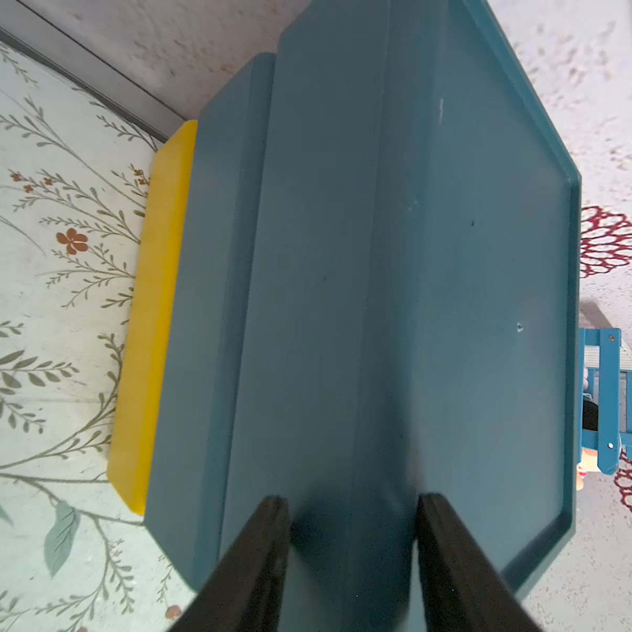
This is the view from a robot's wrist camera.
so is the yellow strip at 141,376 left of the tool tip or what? yep
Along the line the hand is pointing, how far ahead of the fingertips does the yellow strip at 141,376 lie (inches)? To be level with the yellow strip at 141,376, the gripper must still advance 3.5 inches.
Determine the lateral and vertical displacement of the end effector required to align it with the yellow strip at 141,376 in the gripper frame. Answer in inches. Aligning the claw with the yellow strip at 141,376 in the gripper's frame takes 4.5 inches to the left and 0.9 inches down.
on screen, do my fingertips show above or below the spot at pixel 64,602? In the frame, the fingertips are above the spot at pixel 64,602.
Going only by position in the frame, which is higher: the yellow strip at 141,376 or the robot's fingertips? The yellow strip at 141,376 is higher in the frame.
